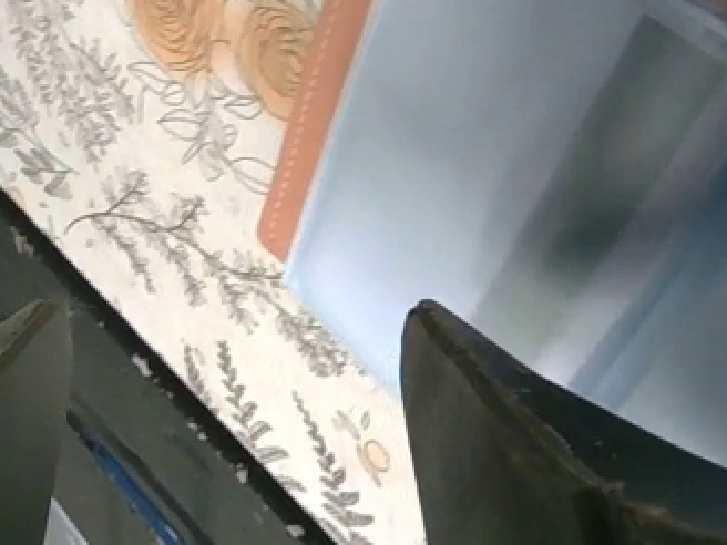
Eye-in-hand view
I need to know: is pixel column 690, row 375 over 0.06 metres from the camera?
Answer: Yes.
